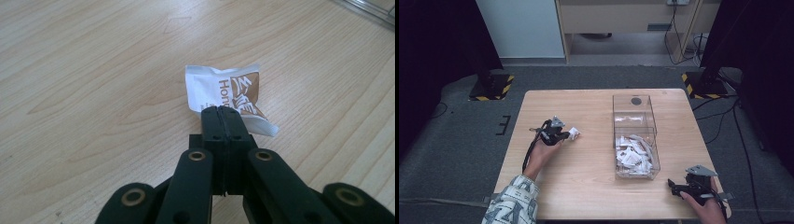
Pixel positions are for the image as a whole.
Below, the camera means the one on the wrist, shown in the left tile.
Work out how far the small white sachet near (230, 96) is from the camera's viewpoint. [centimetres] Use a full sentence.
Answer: Along the camera's viewing axis, the small white sachet near (230, 96) is 12.4 cm out.
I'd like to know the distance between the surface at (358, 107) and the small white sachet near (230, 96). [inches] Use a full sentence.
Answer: Taking depth into account, the surface at (358, 107) and the small white sachet near (230, 96) are 3.8 in apart.
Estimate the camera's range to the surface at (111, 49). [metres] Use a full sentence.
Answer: From where the picture was taken, the surface at (111, 49) is about 0.176 m away.
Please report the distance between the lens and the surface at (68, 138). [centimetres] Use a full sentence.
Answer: The distance from the camera to the surface at (68, 138) is 14.0 cm.
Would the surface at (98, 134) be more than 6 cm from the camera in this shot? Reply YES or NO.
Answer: YES.
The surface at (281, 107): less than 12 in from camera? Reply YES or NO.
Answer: YES.
